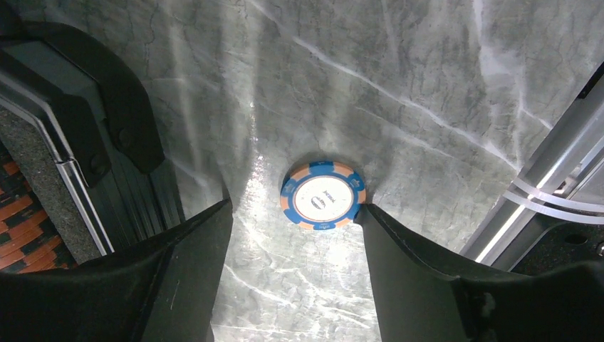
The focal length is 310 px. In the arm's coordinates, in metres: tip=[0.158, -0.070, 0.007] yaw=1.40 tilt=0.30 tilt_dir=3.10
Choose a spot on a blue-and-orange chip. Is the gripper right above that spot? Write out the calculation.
Blue-and-orange chip: pixel (323, 196)
Going straight down, the gripper lands at: (295, 208)
Gap right in the picture ≈ 0.013 m
Gap up in the picture ≈ 0.008 m
Picture right, in the arm's axes = (cos(yaw), sin(yaw)) = (cos(1.40), sin(1.40)) = (0.170, 0.985)
Picture up, in the arm's axes = (-sin(yaw), cos(yaw)) = (-0.985, 0.170)
Move = gap right × picture right + gap up × picture up = 0.013 × (0.170, 0.985) + 0.008 × (-0.985, 0.170) = (-0.006, 0.014) m
Goal = tip + move = (0.158, -0.070) + (-0.006, 0.014) = (0.152, -0.056) m
Length of the move = √((-0.006)² + 0.014²) = 0.015 m
Lined up (within 0.02 m)? 0.015 < 0.02, so yes
